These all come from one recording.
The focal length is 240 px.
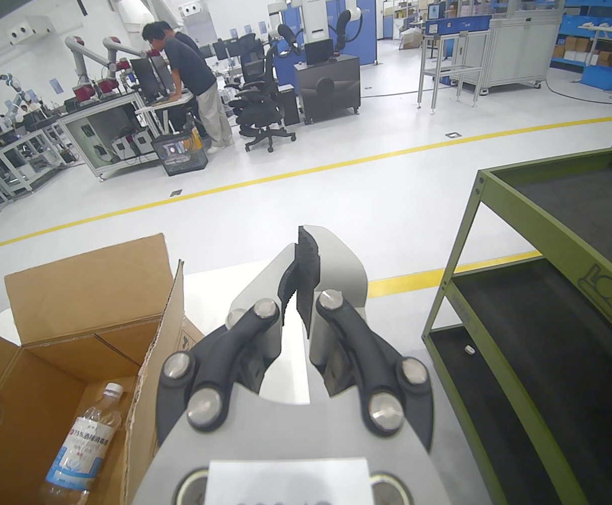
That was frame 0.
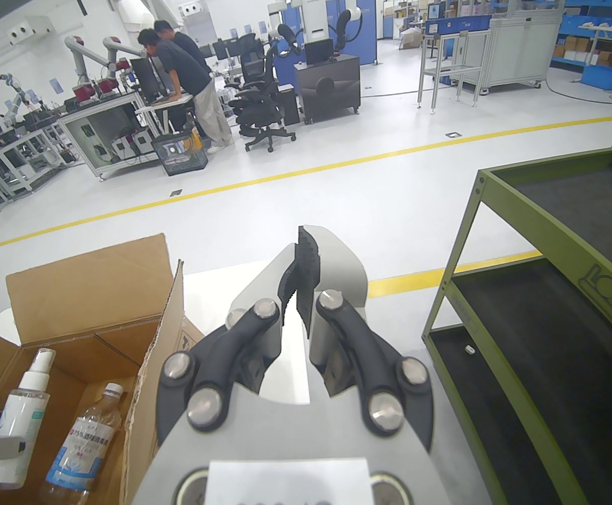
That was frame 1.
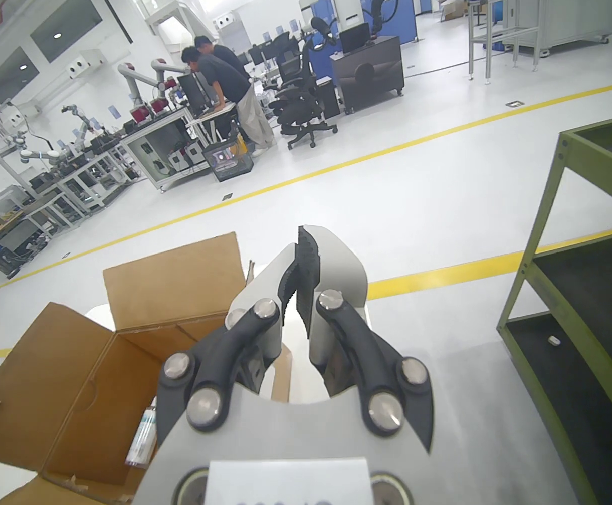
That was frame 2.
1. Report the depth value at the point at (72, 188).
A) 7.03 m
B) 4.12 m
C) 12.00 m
B)
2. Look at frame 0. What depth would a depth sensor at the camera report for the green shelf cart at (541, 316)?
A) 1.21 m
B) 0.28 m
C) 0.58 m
C)
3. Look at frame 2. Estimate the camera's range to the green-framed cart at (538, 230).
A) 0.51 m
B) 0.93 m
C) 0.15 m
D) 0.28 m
A)
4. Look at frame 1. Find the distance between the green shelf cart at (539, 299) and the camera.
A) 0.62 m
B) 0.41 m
A)
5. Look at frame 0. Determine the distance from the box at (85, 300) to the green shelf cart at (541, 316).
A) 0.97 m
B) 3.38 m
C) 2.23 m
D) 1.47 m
A)
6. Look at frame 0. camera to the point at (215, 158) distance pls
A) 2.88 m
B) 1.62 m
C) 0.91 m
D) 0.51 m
A)
